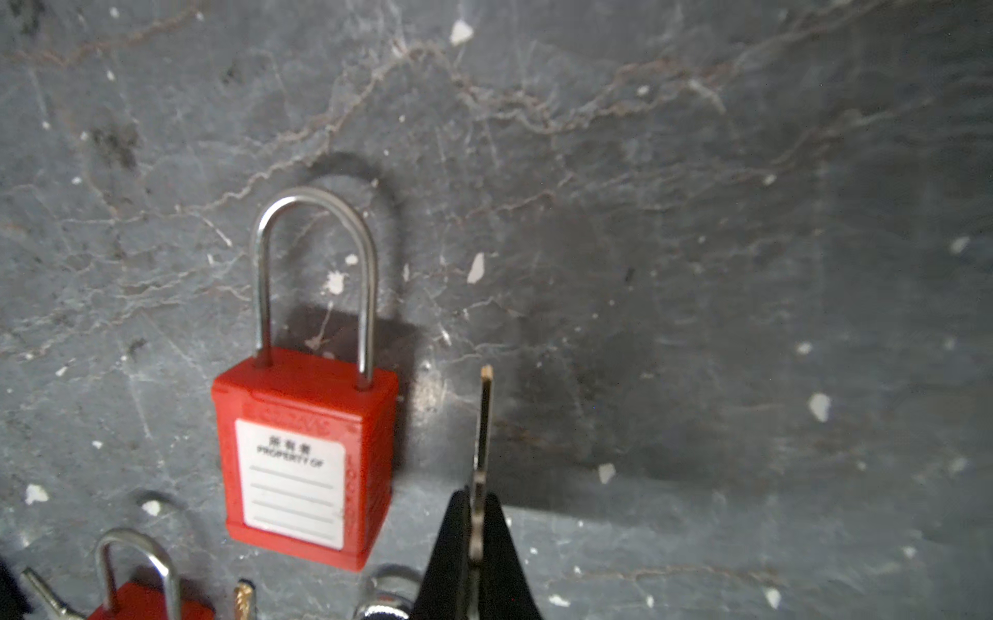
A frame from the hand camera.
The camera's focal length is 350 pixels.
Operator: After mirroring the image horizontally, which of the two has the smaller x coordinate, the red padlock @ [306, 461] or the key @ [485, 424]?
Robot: The key.
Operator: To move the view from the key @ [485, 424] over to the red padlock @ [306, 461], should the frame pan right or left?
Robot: Left.
